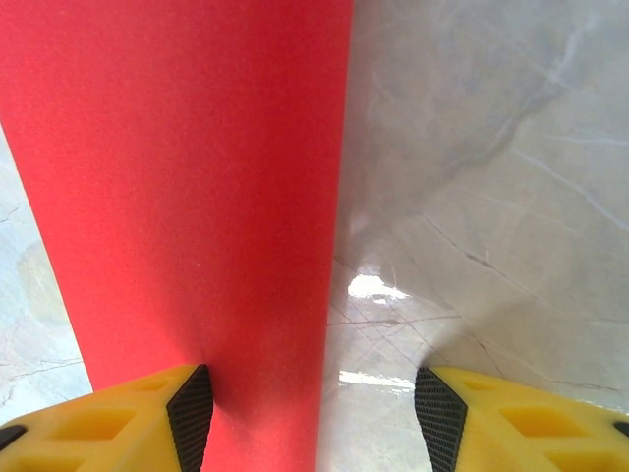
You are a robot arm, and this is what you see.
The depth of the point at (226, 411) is 11.6 cm.
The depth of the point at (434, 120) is 6.4 cm.
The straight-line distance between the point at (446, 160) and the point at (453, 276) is 2.4 cm.
